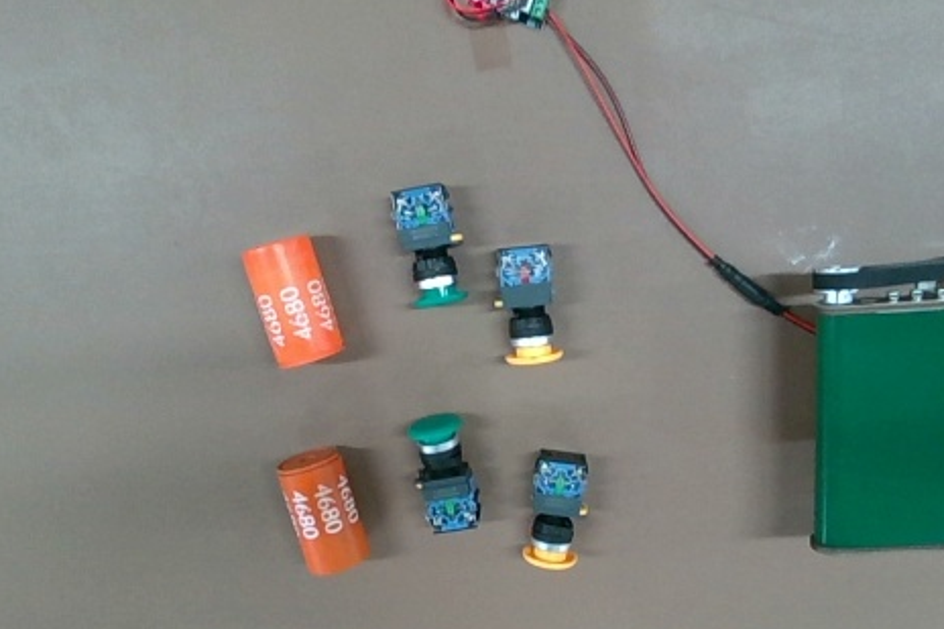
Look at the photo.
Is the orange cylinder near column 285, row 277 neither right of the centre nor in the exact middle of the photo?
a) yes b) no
a

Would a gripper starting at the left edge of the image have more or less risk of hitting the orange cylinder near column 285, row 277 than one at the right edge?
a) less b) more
b

